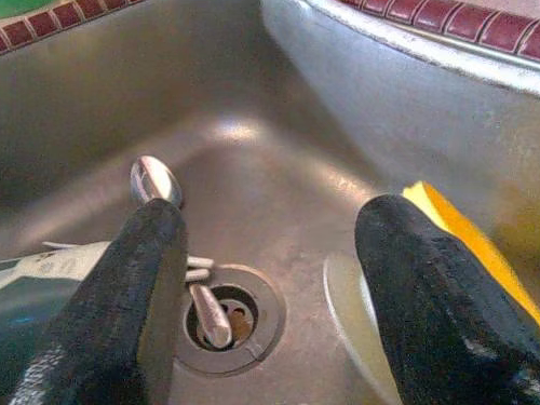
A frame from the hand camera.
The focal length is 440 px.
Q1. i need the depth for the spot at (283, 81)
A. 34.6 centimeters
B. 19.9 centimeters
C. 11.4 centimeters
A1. A.

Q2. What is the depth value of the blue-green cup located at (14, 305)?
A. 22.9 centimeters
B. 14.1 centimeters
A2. A.

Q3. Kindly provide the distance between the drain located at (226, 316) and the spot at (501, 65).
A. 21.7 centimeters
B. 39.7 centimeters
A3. A.

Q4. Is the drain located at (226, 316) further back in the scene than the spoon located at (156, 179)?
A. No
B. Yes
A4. A.

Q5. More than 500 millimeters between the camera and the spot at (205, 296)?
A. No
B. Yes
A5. A.

